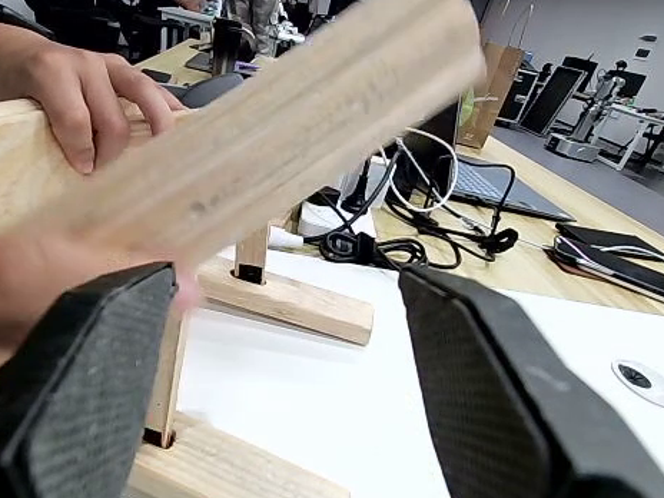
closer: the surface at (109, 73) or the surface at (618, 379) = The surface at (109, 73)
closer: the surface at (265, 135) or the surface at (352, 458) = The surface at (265, 135)
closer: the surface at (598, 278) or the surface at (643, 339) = The surface at (643, 339)
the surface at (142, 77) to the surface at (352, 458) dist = 26.0 centimeters
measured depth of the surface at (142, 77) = 24.9 centimeters
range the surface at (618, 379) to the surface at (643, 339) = 10.9 centimeters
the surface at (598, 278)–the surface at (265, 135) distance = 63.2 centimeters
